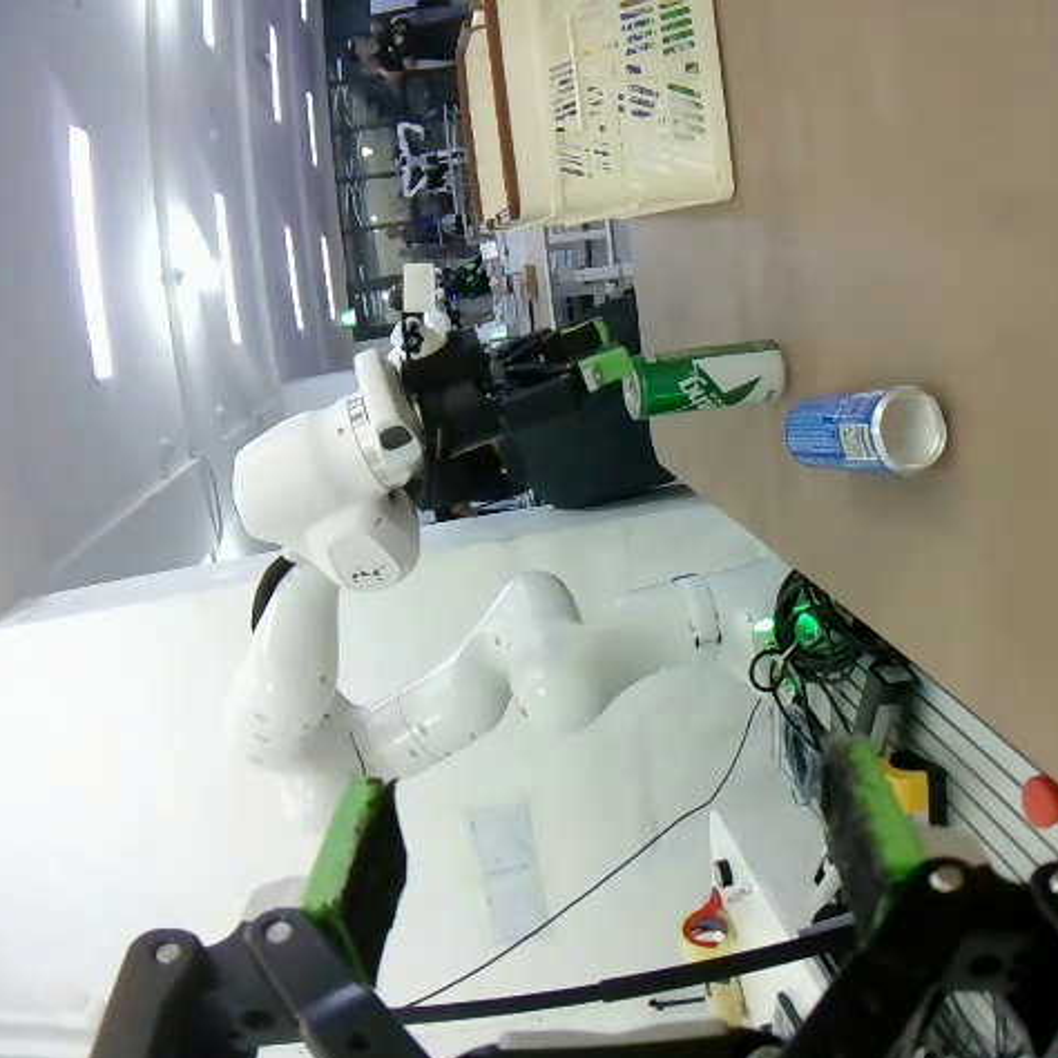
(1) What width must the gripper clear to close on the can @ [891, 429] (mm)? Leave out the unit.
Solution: 47
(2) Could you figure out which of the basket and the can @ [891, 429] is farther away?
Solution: basket
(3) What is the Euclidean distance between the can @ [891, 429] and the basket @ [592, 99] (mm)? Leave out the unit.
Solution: 397
